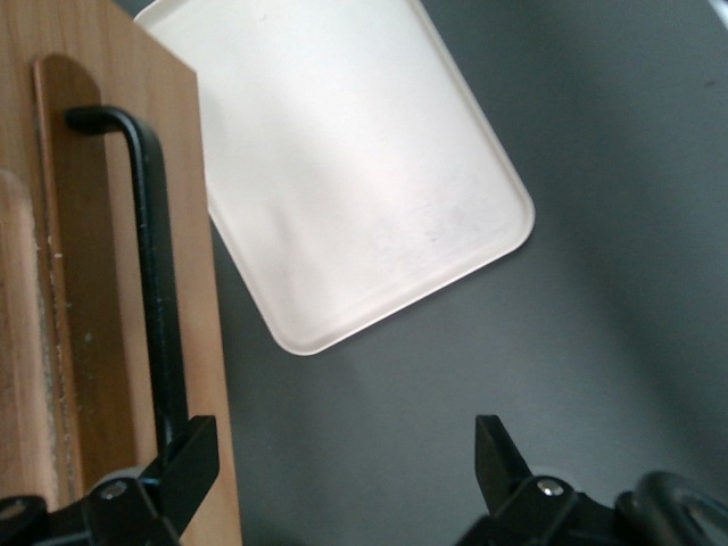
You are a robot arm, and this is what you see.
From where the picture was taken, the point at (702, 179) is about 15.0 in away.
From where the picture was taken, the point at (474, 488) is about 16.5 in away.
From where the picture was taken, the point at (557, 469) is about 16.0 in away.
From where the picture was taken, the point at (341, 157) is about 16.9 in away.
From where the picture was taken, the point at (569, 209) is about 15.7 in away.
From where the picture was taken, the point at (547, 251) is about 15.9 in away.
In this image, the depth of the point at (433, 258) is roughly 16.5 in.
